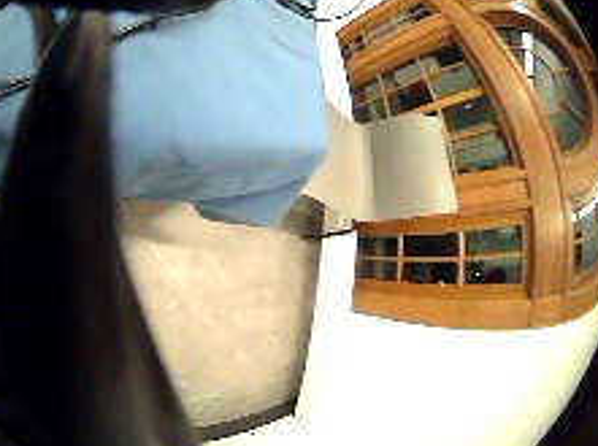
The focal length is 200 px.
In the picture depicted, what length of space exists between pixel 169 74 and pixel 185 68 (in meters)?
0.017

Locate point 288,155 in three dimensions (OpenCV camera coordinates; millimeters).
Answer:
(-10, -76, 222)

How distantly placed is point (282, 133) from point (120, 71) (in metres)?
0.163

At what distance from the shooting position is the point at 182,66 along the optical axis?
12.3cm

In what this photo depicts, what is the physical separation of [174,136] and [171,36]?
10.6cm

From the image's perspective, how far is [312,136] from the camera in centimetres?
24.0

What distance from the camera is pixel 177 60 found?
11.9cm

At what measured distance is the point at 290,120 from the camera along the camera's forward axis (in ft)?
0.703

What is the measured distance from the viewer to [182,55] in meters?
0.122

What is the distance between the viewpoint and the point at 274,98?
197 mm

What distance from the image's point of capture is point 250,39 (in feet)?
0.584

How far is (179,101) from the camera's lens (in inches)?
4.89

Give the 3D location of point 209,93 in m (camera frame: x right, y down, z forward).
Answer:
(-0.072, -0.112, 0.143)

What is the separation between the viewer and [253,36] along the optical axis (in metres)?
0.182

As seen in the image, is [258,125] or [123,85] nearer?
[123,85]

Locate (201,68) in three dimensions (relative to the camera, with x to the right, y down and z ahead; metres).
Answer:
(-0.080, -0.137, 0.136)

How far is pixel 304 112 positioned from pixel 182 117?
15.4 centimetres

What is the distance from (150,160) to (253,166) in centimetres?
10.3
